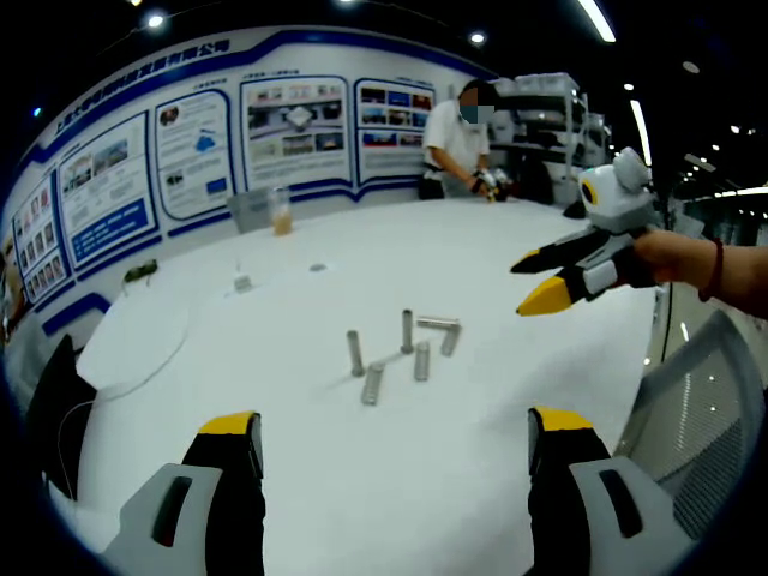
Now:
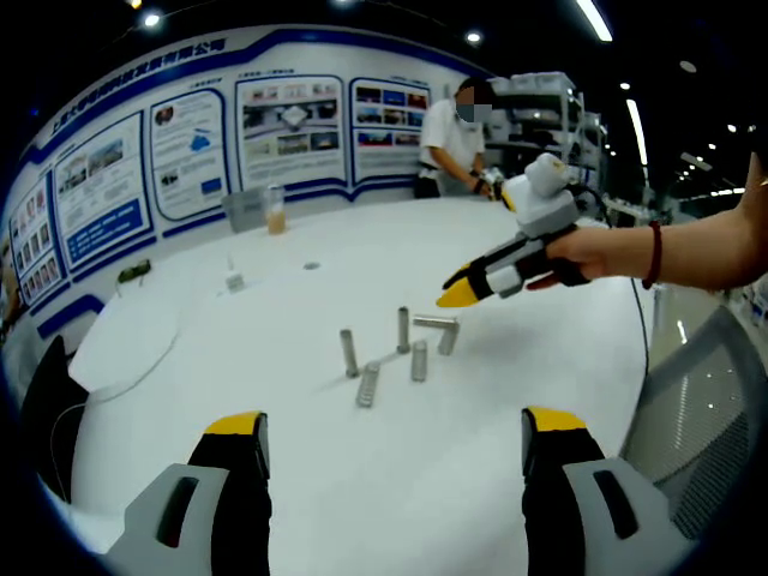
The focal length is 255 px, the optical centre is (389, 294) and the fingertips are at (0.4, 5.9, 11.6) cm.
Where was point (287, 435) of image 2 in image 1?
[293, 431]
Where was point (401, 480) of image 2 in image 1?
[402, 475]
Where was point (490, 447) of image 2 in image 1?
[490, 446]
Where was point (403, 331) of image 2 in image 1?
[407, 332]
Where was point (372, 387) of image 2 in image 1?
[377, 385]
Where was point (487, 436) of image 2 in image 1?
[488, 436]
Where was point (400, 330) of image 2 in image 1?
[404, 331]
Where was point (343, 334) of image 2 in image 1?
[350, 335]
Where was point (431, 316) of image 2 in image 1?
[434, 317]
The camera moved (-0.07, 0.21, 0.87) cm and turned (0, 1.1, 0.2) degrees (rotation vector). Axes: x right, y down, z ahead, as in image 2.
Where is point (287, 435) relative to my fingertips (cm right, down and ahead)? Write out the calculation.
Same point in image 1: (293, 431)
Lens distortion: too large to triangulate
Estimated depth: about 19.7 cm
Right of the camera: about -9.5 cm
Down from the camera: about 13.1 cm
Offset = (right, down, depth) - fingertips = (-9.5, 13.1, 19.7) - (0.4, 5.9, 11.6) = (-9.9, 7.2, 8.1) cm
Would closing now pinch that exact spot? no
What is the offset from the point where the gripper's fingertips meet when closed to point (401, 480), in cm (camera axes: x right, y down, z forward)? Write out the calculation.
Same point in image 1: (402, 475)
Lens distortion: too large to triangulate
Estimated depth: about 16.2 cm
Right of the camera: about 0.9 cm
Down from the camera: about 14.7 cm
Offset = (right, down, depth) - fingertips = (0.9, 14.7, 16.2) - (0.4, 5.9, 11.6) = (0.5, 8.8, 4.6) cm
Would closing now pinch that exact spot? no
